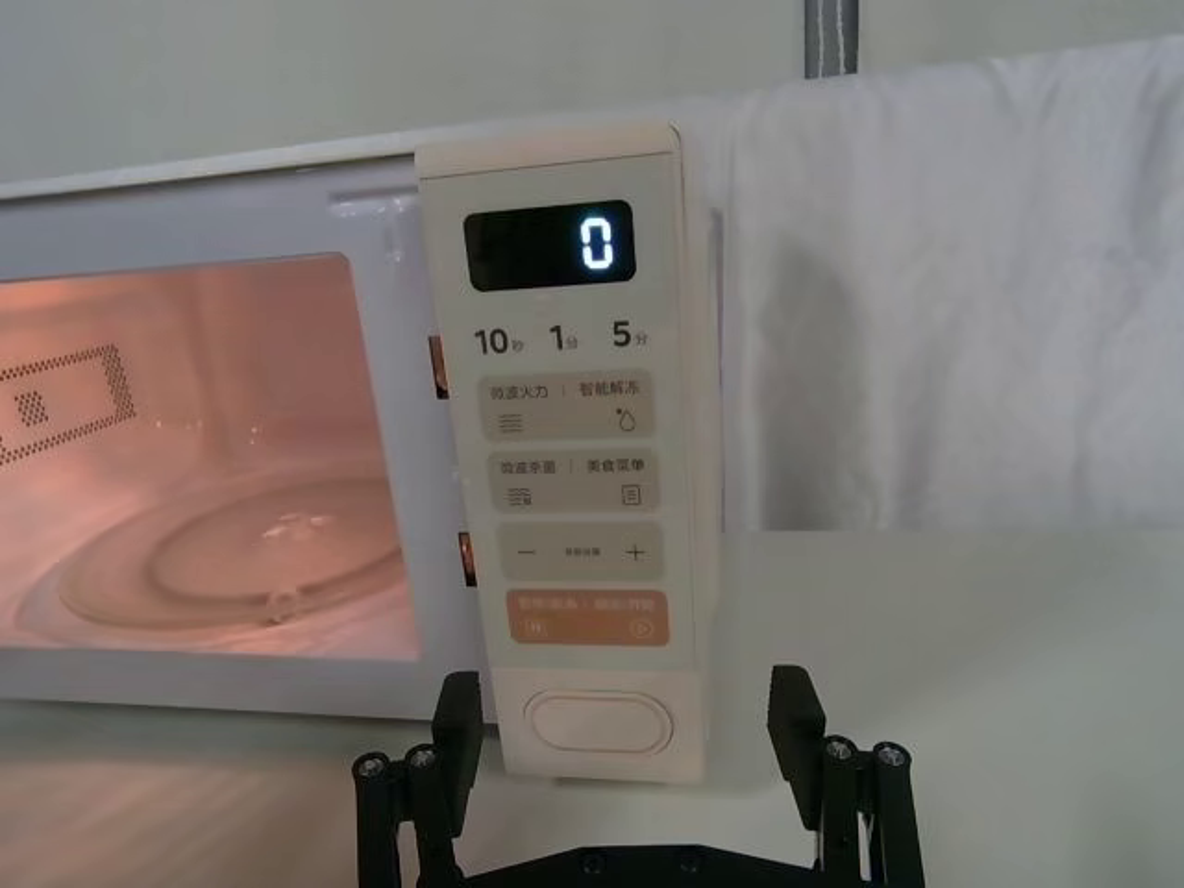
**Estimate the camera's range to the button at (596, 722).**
28 centimeters

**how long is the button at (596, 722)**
5 centimeters

